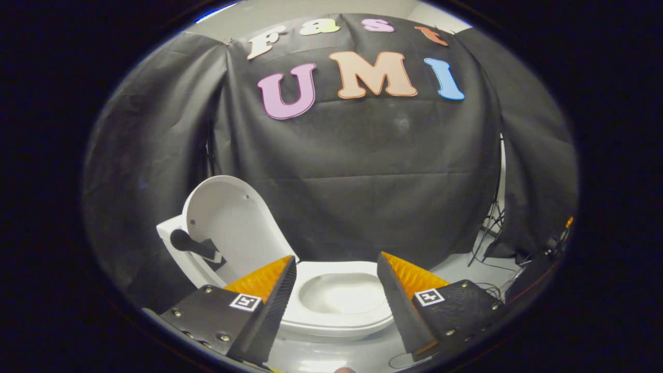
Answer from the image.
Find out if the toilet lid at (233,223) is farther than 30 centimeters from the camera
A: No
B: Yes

B

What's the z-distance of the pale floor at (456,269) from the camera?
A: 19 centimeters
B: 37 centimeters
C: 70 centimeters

C

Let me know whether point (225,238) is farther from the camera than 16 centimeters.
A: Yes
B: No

A

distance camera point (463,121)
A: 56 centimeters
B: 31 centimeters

A

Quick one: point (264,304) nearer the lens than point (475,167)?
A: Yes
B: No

A

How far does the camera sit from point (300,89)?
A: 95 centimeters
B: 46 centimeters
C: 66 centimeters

C

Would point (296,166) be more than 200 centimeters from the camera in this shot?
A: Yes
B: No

B

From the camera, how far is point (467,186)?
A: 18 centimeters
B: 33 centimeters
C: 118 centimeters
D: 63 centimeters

D

